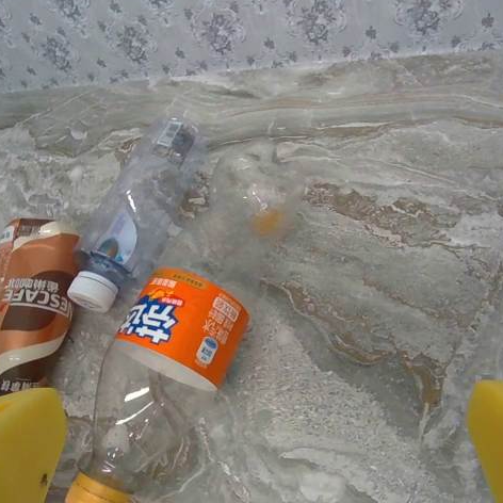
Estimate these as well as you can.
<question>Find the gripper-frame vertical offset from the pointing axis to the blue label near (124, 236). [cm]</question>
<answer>For the arm to point straight at the blue label near (124, 236), its up/down shift in the gripper's own frame is 5.5cm down.</answer>
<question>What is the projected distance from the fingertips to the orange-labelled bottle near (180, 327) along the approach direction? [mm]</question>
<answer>About 119mm, forward only.</answer>
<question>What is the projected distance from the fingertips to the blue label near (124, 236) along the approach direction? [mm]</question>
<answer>About 222mm, forward only.</answer>
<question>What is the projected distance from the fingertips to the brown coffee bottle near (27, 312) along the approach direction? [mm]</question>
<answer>About 166mm, forward only.</answer>
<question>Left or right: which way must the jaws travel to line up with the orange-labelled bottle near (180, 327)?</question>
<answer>That's left.</answer>
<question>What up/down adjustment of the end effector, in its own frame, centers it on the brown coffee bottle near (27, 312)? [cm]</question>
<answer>The TCP, moving up or down in the end effector's frame to center on the brown coffee bottle near (27, 312), needs to go 8.8cm down.</answer>
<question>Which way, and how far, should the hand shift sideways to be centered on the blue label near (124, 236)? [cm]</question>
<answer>10.5cm left to line up with the blue label near (124, 236).</answer>
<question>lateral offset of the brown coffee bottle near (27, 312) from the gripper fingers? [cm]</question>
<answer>16.0cm left or so.</answer>
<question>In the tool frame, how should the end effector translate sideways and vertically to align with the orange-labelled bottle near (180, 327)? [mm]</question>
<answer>In the tool frame, pointing the fingers straight at the orange-labelled bottle near (180, 327) calls for a shift of 45mm left and 66mm down.</answer>
